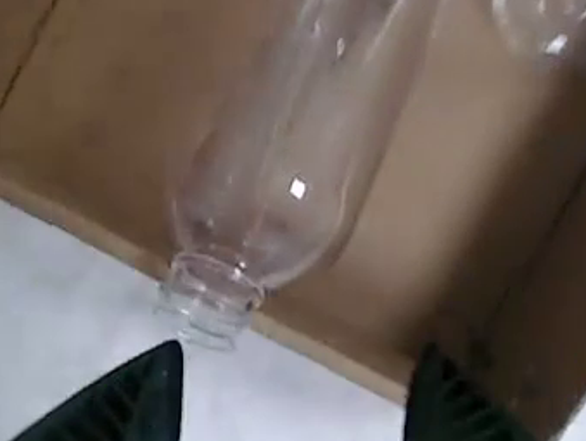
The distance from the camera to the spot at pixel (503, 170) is 239 mm.
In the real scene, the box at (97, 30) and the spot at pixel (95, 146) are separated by 33 mm, point to point.
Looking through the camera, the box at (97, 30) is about 229 mm away.
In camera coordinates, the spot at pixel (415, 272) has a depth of 237 mm.
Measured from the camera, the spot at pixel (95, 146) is 230 mm away.
